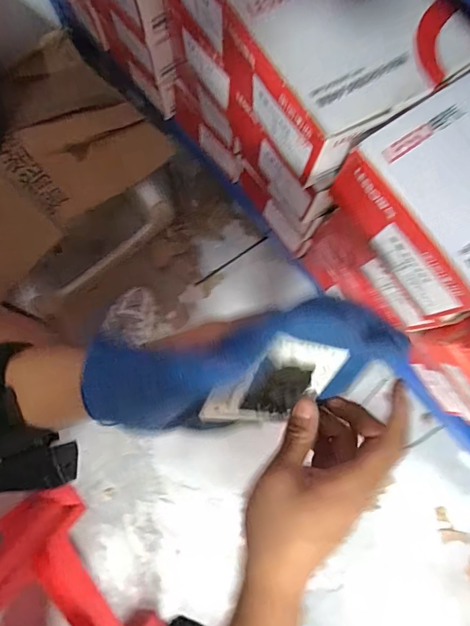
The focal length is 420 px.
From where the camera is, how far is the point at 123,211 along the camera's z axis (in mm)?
857

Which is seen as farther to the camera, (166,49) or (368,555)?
(368,555)

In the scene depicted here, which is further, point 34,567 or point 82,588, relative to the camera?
point 82,588

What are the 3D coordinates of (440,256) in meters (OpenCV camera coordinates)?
(0.174, -0.048, 0.349)

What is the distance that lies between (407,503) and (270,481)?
75.8 cm

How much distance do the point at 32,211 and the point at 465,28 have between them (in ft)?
2.291

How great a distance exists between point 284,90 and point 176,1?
0.236 m

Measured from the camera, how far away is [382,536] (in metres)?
0.896

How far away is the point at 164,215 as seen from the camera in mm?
888

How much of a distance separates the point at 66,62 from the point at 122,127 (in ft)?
0.791

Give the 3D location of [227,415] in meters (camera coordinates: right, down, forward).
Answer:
(-0.005, 0.074, 0.311)

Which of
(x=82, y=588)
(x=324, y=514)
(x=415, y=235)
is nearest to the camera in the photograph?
(x=324, y=514)

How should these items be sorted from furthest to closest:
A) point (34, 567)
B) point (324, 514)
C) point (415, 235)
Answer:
point (34, 567) > point (415, 235) > point (324, 514)

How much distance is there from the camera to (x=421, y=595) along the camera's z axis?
886mm

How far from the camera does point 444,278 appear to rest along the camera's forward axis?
1.177 feet

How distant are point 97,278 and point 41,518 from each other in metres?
0.462

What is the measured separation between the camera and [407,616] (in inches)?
34.67

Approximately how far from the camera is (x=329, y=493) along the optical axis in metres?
0.272

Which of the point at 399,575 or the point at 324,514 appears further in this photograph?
the point at 399,575

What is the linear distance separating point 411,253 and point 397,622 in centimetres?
85.3

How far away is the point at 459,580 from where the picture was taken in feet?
2.918

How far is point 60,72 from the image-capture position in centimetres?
89.9

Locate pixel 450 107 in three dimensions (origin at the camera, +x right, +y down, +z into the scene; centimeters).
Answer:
(19.4, -18.5, 36.3)
